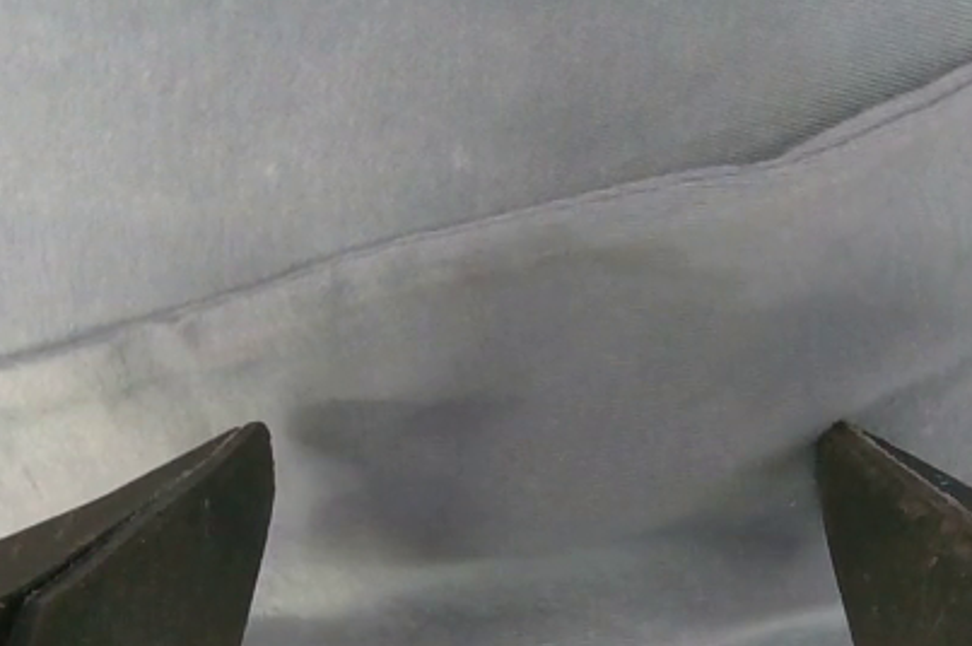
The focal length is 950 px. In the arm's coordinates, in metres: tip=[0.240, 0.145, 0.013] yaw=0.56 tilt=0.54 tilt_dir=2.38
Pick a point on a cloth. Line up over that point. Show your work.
Cloth: pixel (536, 128)
Where the gripper would land: (546, 442)
Offset right in the image ~ -0.001 m
Offset up in the image ~ 0.050 m
Image right, in the arm's axes = (cos(yaw), sin(yaw)) = (cos(0.56), sin(0.56)) = (0.847, 0.531)
Image up, in the arm's axes = (-sin(yaw), cos(yaw)) = (-0.531, 0.847)
Move = offset right * image right + offset up * image up = -0.001 * (0.847, 0.531) + 0.050 * (-0.531, 0.847) = (-0.027, 0.042) m
Target = tip + move = (0.240, 0.145) + (-0.027, 0.042) = (0.213, 0.187) m
Distance to move = sqrt((-0.027)**2 + 0.042**2) = 0.050 m
Lined up already (within 0.02 m)? 0.050 >= 0.02, so no
